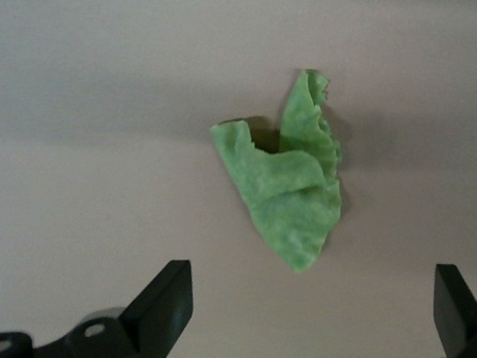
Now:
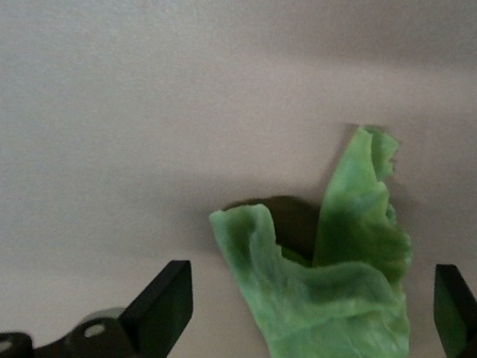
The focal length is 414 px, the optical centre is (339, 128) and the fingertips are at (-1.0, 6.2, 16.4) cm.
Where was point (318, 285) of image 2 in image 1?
[277, 167]
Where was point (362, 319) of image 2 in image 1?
[309, 194]
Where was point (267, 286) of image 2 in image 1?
[247, 171]
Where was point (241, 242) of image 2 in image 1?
[229, 143]
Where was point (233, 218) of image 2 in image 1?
[224, 129]
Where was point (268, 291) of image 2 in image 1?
[248, 174]
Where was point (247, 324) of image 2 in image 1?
[237, 200]
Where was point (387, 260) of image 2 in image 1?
[322, 155]
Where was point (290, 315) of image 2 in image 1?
[262, 189]
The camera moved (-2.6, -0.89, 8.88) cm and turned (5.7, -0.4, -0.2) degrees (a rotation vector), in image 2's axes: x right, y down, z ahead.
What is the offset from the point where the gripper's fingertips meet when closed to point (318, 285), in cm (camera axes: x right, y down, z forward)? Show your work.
In image 1: (277, 167)
Lens distortion: small
With the camera's turn undone = (277, 167) rotated by (-5.7, 0.4, 0.2) degrees = (279, 209)
Disparity in y = 209 - 285 = -76 px
Pixels from centre = 209 - 128 = 81 px
Depth = (focal length × move down - pixels from centre × move ahead) / disparity = (414 × (-0.89) - 81 × 8.88) / (-76) = (-368.46 - 719.28) / (-76) = -1087.74 / (-76) = 14.3 cm
Right of the camera = (x - centre x) × depth / focal length = (318 - 339) × 14.3 / 414 = -0.7 cm
Down from the camera = (y - centre y) × depth / focal length = (285 - 128) × 14.3 / 414 = 5.4 cm
From the fingertips = (right, down, depth) - fingertips = (-0.7, 5.4, 14.3) - (-1.0, 6.2, 16.4) = (0.3, -0.8, -2.1) cm
Between the fingers? yes
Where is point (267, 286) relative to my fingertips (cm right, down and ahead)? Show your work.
In image 1: (247, 171)
Lens distortion: small
With the camera's turn undone = (247, 171) rotated by (-5.7, 0.4, 0.2) degrees = (248, 213)
Disparity in y = 213 - 286 = -73 px
Pixels from centre = 213 - 128 = 85 px
Depth = (focal length × move down - pixels from centre × move ahead) / disparity = (414 × (-0.89) - 85 × 8.88) / (-73) = (-368.46 - 754.8) / (-73) = -1123.26 / (-73) = 15.4 cm
Right of the camera = (x - centre x) × depth / focal length = (267 - 339) × 15.4 / 414 = -2.7 cm
Down from the camera = (y - centre y) × depth / focal length = (286 - 128) × 15.4 / 414 = 5.9 cm
From the fingertips = (right, down, depth) - fingertips = (-2.7, 5.9, 15.4) - (-1.0, 6.2, 16.4) = (-1.7, -0.3, -1.0) cm
Between the fingers? yes
